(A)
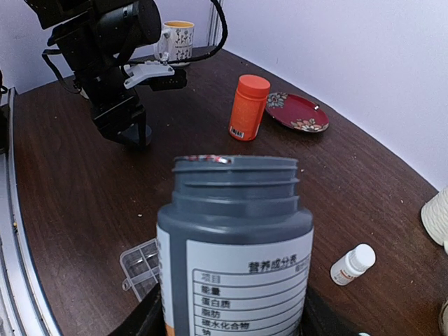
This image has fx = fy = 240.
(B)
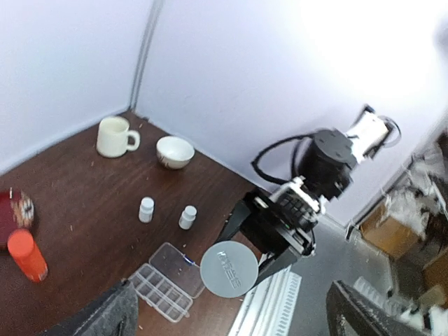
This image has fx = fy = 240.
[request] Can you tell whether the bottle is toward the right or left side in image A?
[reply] Right
